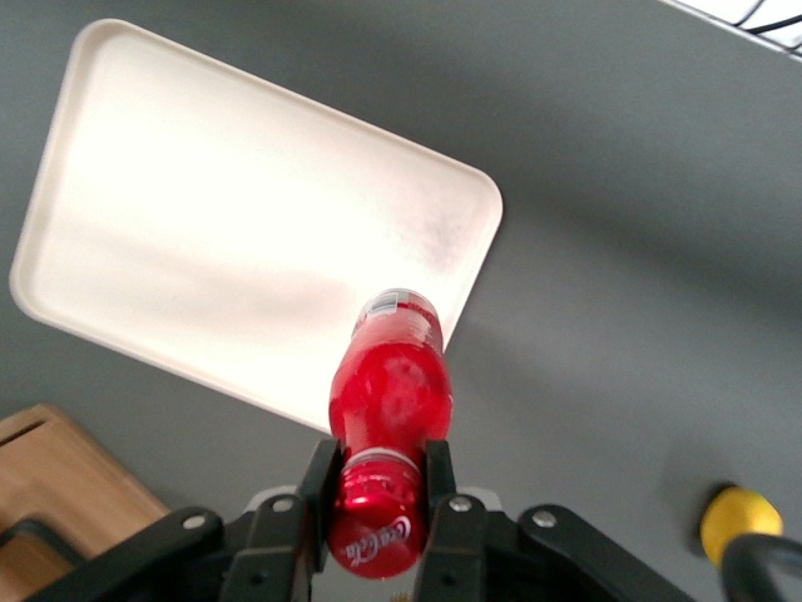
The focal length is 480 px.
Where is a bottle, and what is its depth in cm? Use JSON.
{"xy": [391, 388], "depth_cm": 16.4}
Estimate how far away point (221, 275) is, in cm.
43.0
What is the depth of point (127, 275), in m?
0.430
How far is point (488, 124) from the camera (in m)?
0.414
